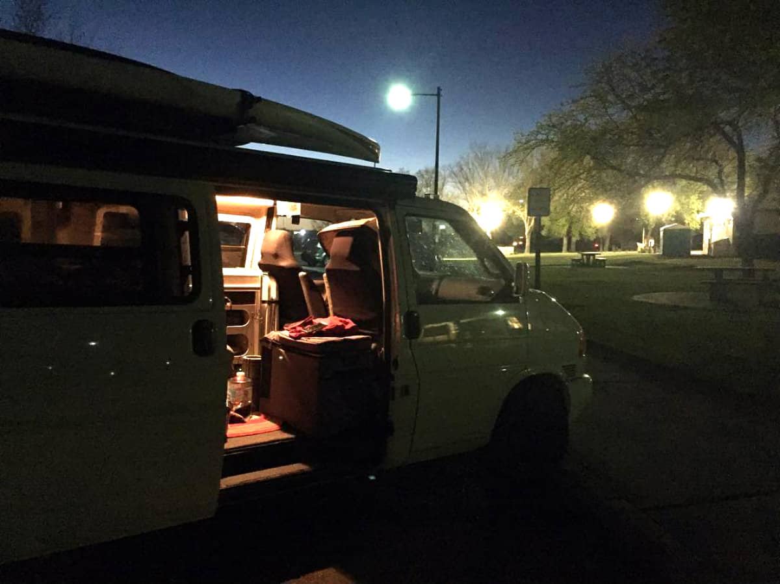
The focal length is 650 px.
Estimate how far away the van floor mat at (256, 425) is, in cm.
448.8
